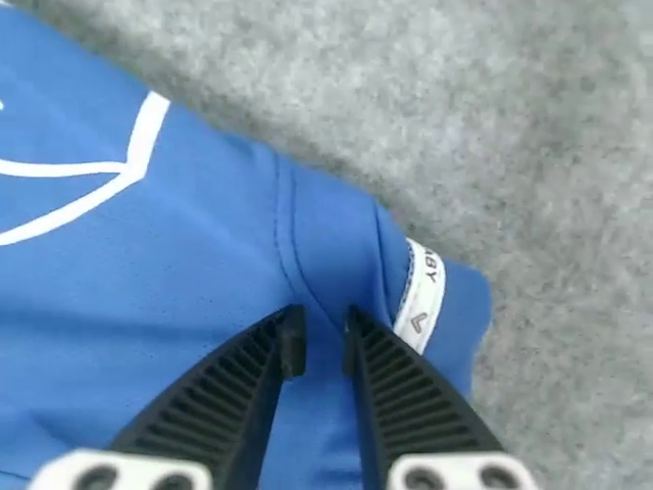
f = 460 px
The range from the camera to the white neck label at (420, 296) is 123 millimetres.
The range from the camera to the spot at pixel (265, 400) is 102 millimetres.
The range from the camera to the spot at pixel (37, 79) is 105 millimetres.
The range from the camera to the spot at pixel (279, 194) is 118 millimetres.
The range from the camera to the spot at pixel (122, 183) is 112 millimetres.
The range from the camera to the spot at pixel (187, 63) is 116 millimetres.
